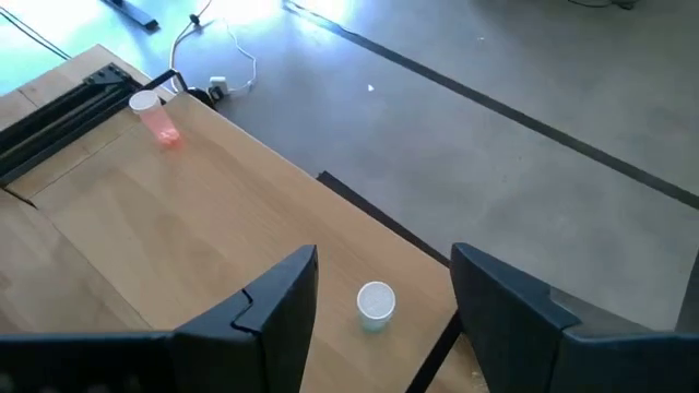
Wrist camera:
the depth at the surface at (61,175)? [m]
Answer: 0.36
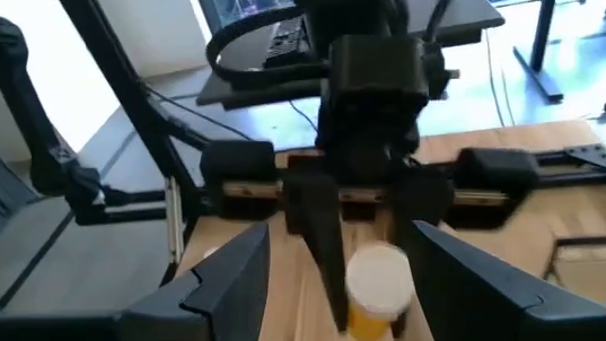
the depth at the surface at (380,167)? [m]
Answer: 0.20
